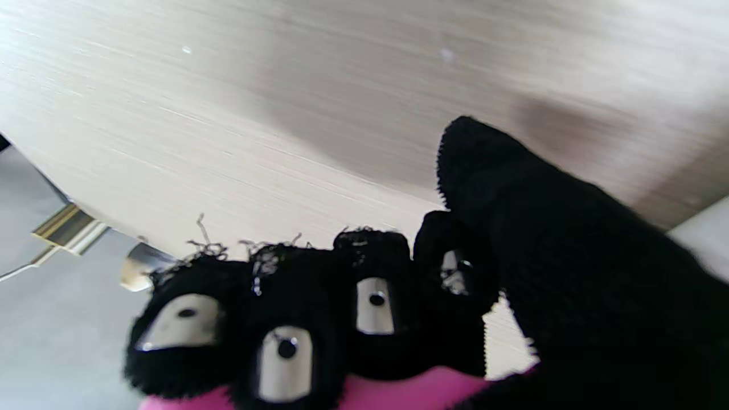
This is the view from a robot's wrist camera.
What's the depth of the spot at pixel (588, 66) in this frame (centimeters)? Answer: roughly 7.8 cm
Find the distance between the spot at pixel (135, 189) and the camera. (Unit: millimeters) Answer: roughly 272 mm
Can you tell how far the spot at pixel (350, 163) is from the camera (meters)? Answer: roughly 0.140 m
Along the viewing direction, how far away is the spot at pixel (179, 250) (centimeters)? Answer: roughly 37.4 cm
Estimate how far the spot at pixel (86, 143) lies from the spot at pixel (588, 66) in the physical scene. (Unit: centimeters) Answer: roughly 30.6 cm
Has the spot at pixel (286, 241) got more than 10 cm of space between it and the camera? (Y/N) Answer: Y
